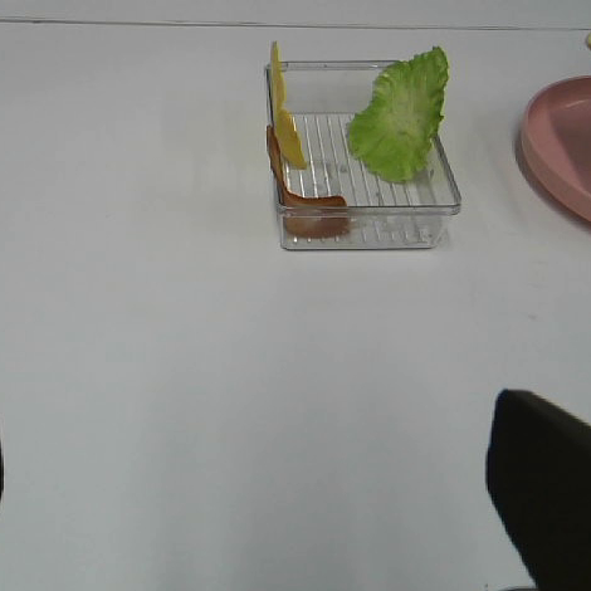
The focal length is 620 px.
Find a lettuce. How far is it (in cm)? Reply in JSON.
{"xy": [392, 132], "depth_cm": 51.3}
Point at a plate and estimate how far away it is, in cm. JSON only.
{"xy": [582, 151], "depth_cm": 55.3}
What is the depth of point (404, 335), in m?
0.425
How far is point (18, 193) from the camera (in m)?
0.505
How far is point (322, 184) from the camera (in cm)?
52.4
